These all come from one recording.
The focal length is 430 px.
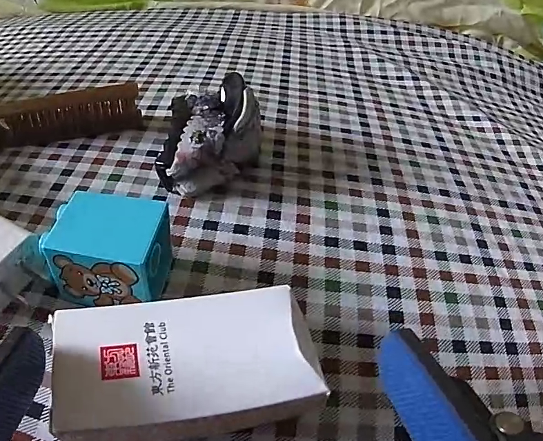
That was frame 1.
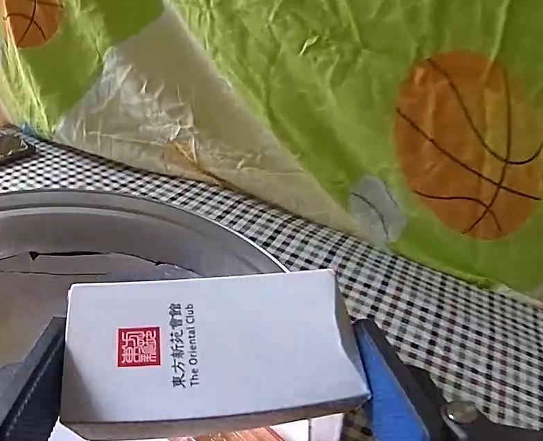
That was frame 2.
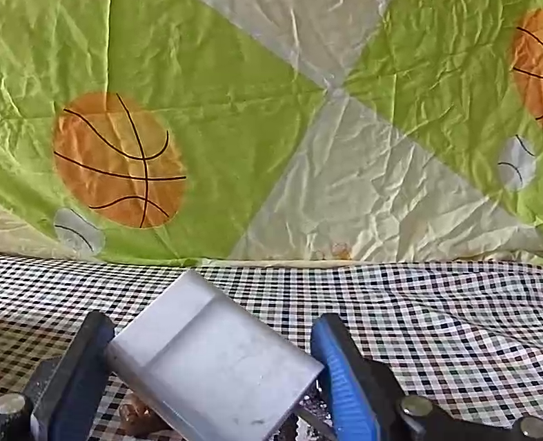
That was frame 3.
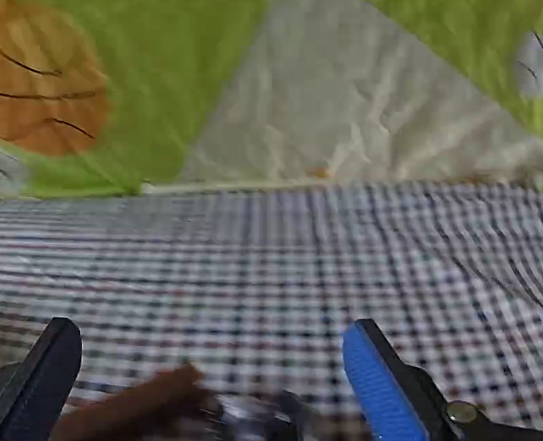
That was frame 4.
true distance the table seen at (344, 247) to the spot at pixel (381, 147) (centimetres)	11.8
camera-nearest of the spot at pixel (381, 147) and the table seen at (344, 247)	table seen at (344, 247)
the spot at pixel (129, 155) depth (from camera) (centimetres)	37.3
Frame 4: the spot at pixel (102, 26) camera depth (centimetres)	29.8
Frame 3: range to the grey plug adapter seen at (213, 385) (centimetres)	9.8
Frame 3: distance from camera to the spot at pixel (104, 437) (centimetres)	22.0
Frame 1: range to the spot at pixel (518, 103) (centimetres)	34.2
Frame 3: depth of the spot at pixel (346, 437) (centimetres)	8.7
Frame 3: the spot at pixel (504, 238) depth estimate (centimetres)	48.7
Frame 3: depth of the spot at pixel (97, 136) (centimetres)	43.6
